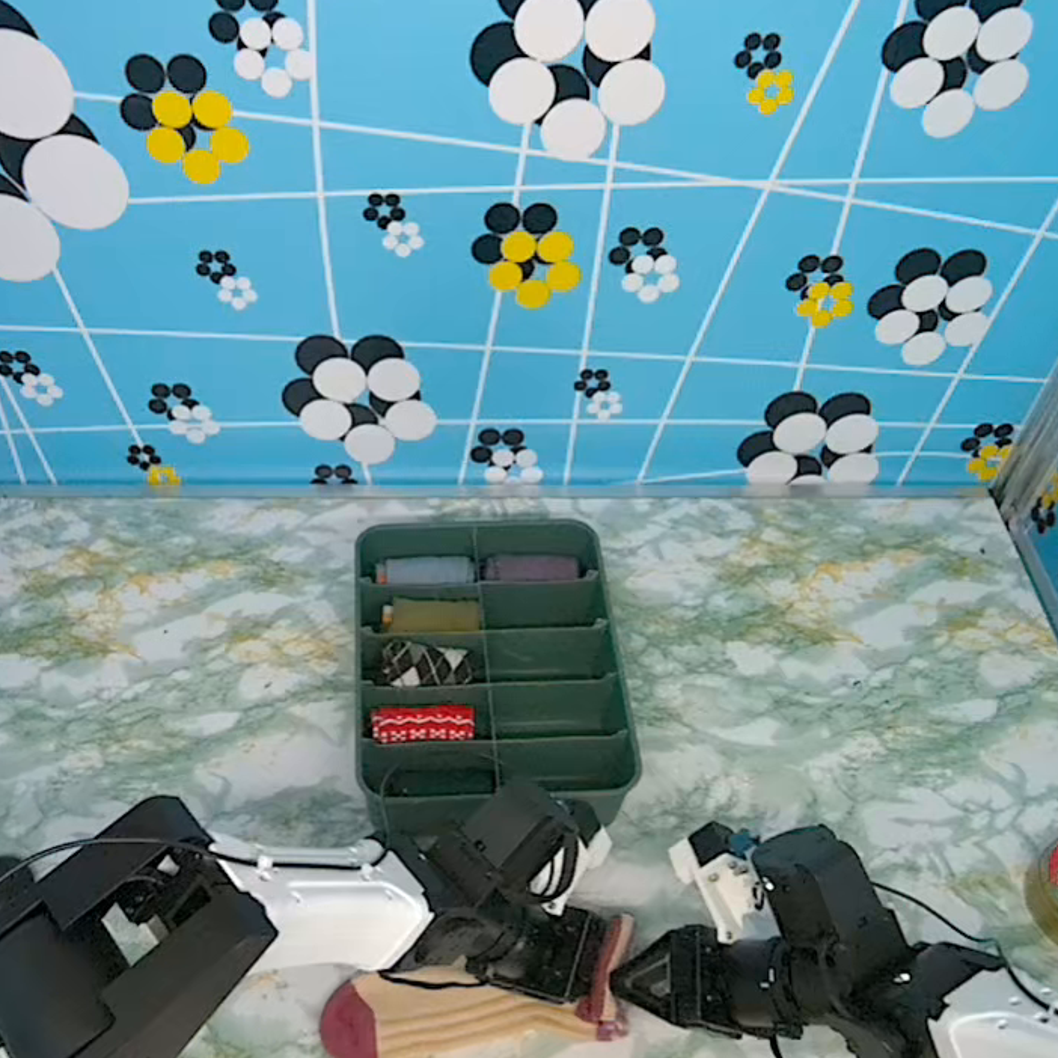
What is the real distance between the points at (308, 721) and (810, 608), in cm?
51.8
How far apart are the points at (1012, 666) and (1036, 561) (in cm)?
20.8
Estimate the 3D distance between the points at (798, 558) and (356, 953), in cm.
73.2
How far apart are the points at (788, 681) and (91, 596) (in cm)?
70.0
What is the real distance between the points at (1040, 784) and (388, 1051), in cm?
62.9
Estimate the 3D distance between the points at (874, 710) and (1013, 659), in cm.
16.1
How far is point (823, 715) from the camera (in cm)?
104.3
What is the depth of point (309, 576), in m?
1.153
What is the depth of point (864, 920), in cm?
69.3
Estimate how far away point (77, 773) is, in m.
1.011
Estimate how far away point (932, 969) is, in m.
0.655
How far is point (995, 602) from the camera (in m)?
1.128
